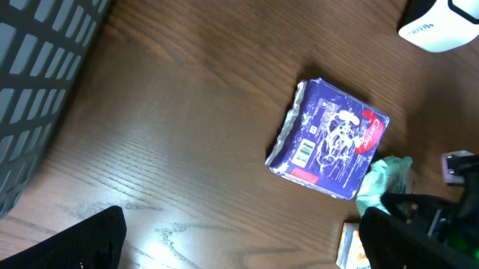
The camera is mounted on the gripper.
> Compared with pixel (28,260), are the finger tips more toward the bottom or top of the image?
top
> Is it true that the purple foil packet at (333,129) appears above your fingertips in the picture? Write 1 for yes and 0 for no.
1
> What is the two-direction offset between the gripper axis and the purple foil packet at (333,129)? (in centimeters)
right 11.4 centimeters, down 5.4 centimeters
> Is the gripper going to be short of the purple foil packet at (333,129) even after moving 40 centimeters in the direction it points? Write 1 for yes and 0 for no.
0
